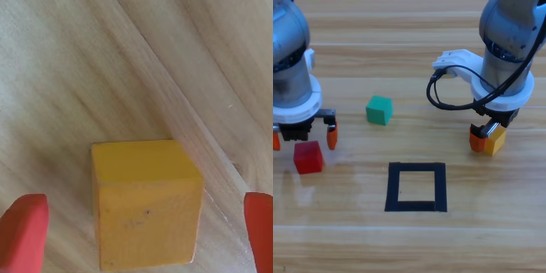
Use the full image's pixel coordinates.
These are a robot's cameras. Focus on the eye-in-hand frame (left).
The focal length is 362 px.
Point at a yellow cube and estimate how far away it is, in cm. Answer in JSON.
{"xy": [143, 205], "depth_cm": 13.0}
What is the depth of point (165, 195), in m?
0.13
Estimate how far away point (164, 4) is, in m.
0.14
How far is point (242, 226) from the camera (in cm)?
19.8
